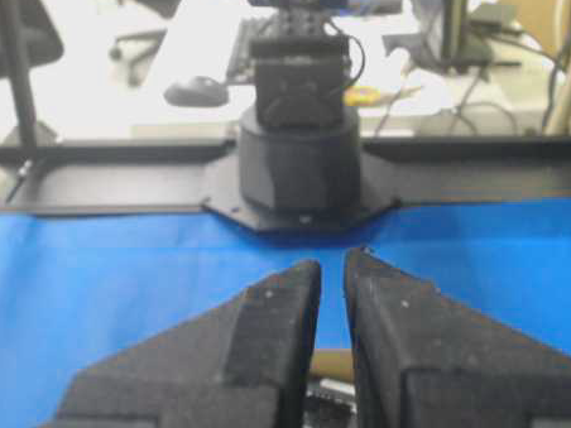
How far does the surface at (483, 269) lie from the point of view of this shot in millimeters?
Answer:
About 734 mm.
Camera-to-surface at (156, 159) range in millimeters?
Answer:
About 970 mm.
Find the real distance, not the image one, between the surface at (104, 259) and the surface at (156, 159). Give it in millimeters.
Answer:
About 236 mm.
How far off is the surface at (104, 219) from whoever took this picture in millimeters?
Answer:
About 832 mm.
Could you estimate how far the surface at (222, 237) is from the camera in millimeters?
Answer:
About 793 mm.
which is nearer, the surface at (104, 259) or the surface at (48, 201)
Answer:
The surface at (104, 259).
